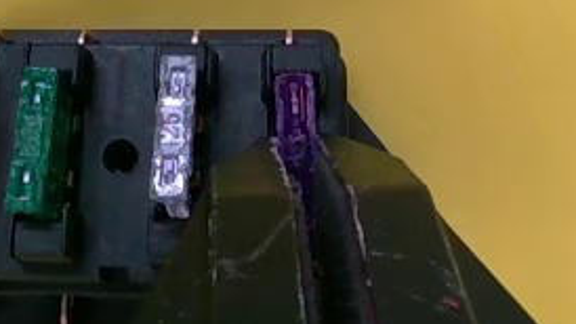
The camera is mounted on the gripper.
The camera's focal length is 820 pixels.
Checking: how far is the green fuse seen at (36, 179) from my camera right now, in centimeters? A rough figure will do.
Roughly 12 cm.
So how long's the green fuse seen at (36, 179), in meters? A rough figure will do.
About 0.02 m.
